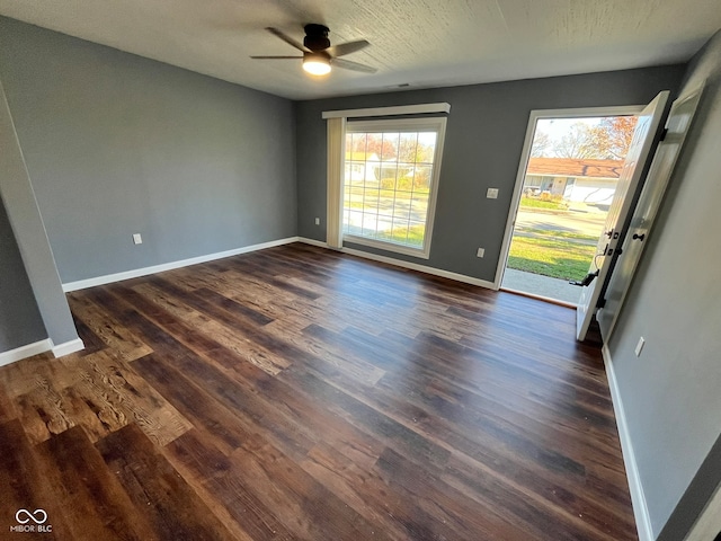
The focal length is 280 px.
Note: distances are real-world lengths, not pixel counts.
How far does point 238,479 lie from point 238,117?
4166mm

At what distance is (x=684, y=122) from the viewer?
1842 millimetres

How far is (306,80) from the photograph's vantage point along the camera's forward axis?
3.38 m

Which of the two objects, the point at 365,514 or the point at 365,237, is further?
the point at 365,237

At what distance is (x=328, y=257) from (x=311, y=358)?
252 centimetres

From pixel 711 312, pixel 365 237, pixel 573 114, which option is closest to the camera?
pixel 711 312

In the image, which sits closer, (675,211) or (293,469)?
(293,469)

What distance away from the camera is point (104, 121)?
284 centimetres

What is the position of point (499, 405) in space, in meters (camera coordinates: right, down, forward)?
(0.88, 0.85, 1.79)

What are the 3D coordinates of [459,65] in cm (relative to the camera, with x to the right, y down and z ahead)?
(91, -189, 263)

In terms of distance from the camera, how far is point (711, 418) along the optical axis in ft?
3.19

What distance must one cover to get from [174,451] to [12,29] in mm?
3458

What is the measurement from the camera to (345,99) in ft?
13.6

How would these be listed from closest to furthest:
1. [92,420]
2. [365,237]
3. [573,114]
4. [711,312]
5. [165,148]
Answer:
[711,312] → [92,420] → [573,114] → [165,148] → [365,237]

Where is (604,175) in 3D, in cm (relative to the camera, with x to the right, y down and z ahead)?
(497, -194, 579)

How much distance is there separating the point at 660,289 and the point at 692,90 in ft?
4.35

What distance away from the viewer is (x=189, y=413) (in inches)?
63.7

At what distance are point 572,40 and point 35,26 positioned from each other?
4196 millimetres

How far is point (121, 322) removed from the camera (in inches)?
96.0

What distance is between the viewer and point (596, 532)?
1.17 meters

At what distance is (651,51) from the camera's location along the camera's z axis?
6.92 ft

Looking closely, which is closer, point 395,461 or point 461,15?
point 395,461

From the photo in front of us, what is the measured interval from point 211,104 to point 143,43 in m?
1.01
